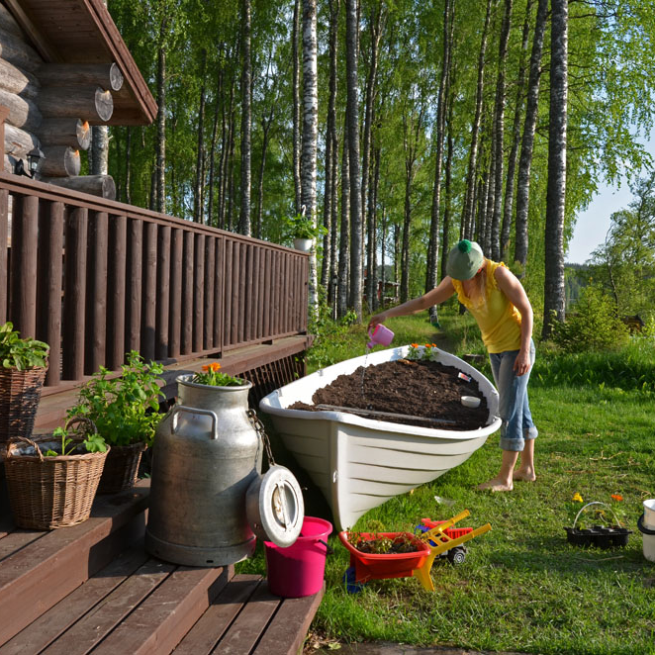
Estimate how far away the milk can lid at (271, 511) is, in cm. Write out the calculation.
Edge pixels: (278, 465), (278, 546)
True size ~ 37.5 cm
Apparent size = 546 - 465 = 81 px
Focal length ~ 660 px
Depth = focal length * true size / apparent size = 660 * 37.5 / 81 = 305.6 cm
